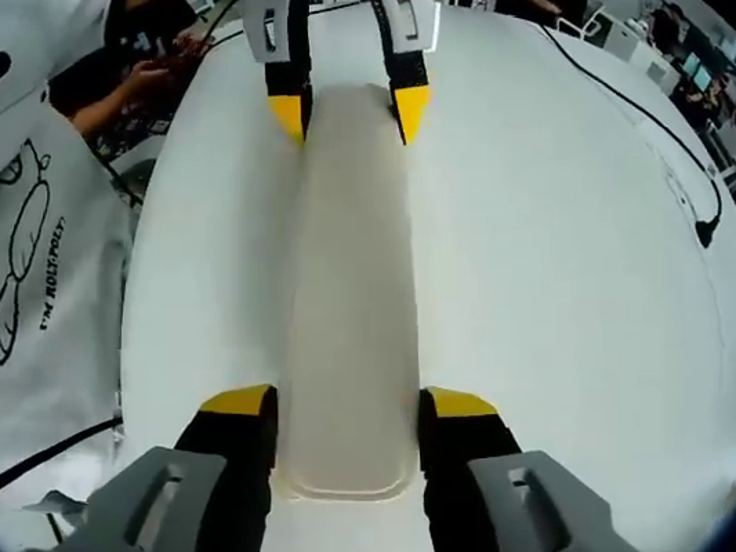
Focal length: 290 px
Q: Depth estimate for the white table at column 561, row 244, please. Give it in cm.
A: 16.2 cm
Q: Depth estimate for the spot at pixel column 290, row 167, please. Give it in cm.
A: 17.8 cm
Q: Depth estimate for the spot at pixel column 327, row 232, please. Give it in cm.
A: 11.2 cm
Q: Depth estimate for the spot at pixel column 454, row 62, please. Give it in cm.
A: 24.3 cm
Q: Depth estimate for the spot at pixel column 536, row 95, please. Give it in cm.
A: 23.0 cm
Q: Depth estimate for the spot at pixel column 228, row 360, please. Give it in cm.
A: 13.3 cm
